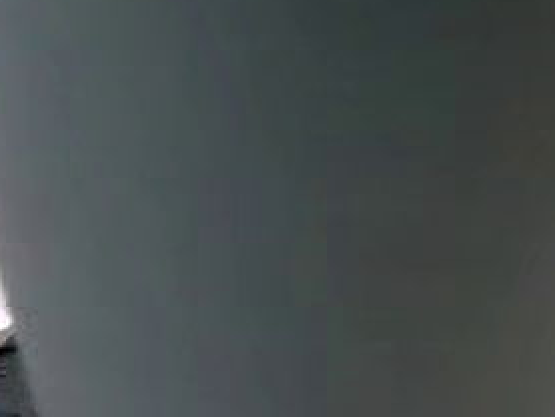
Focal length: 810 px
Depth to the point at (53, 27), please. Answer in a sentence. From the viewpoint of this photo, the point at (53, 27) is 0.044 metres away.
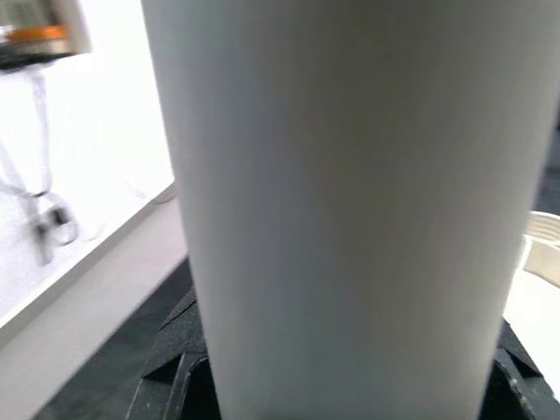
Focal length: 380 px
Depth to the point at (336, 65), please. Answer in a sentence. From the viewpoint of this photo, the point at (336, 65) is 0.038 metres away.
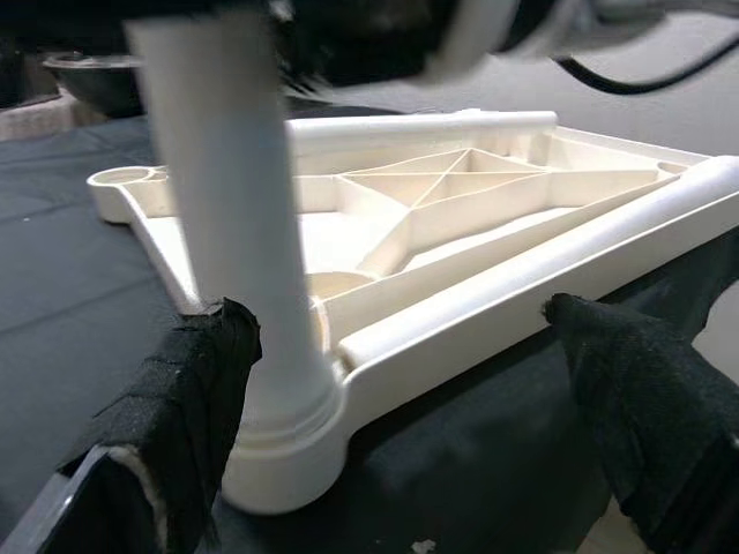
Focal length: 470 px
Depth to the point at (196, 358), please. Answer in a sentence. From the viewpoint of this photo, the point at (196, 358) is 0.074 metres away.
